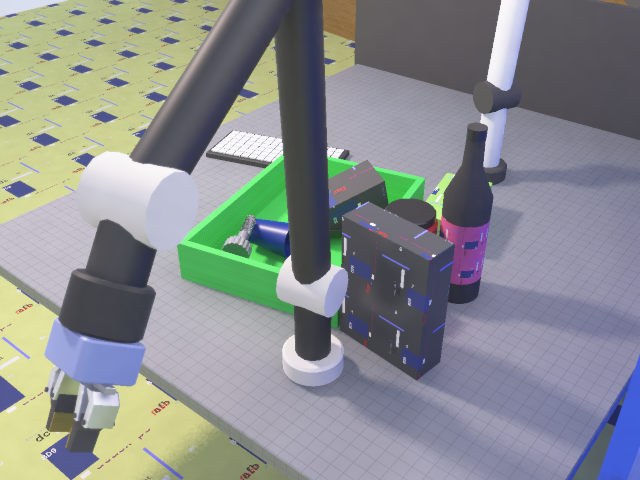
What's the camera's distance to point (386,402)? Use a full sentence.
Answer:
Point (386,402) lies at roughly 98.2 centimetres from the camera.
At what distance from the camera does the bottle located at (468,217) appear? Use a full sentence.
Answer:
Along the camera's viewing axis, the bottle located at (468,217) is 107.0 centimetres out.
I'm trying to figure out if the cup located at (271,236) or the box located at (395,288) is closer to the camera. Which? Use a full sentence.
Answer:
From the camera's viewpoint, the closer of the cup located at (271,236) and the box located at (395,288) is the box.
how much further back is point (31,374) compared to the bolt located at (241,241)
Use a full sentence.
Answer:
Relative to the camera, point (31,374) is deeper than the bolt located at (241,241) by 90.2 centimetres.
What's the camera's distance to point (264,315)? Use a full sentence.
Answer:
Along the camera's viewing axis, point (264,315) is 113.9 centimetres out.
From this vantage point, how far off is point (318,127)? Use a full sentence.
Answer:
From where the picture was taken, point (318,127) is about 79.1 centimetres away.
